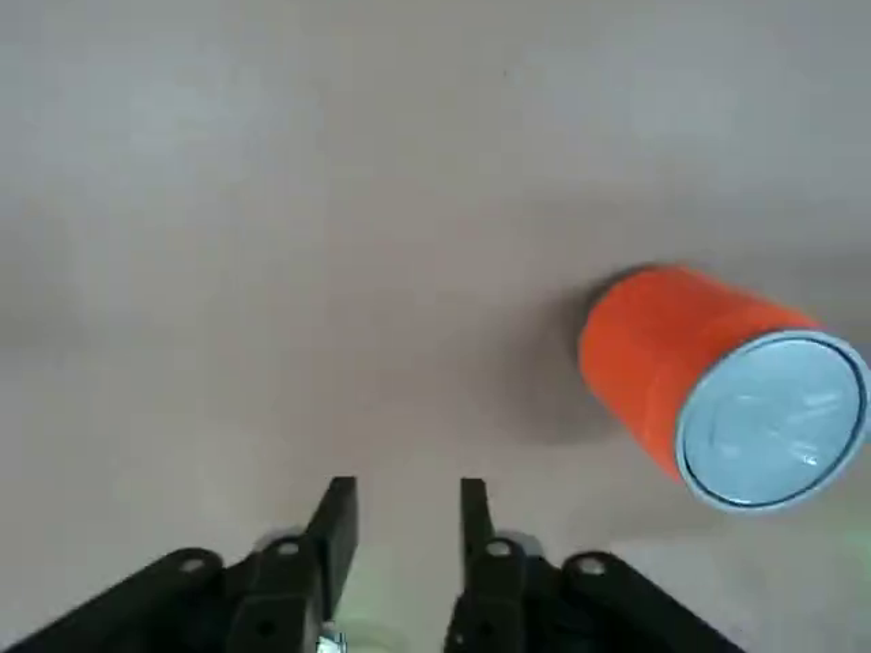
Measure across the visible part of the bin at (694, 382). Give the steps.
True span ≈ 16.2 cm
Opposite edges: (661, 468), (775, 305)
Apparent span = sqrt((775 - 661)^2 + (468 - 305)^2) = 199 px
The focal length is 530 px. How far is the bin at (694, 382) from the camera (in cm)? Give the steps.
Depth = focal length * true span / apparent span = 530 * 16.2 / 199 = 43.1 cm
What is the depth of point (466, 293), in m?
0.567
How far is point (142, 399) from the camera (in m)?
0.571
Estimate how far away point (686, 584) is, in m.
0.730
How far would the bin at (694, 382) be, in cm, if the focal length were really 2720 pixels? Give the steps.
Depth = focal length * true span / apparent span = 2720 * 16.2 / 199 = 221.4 cm
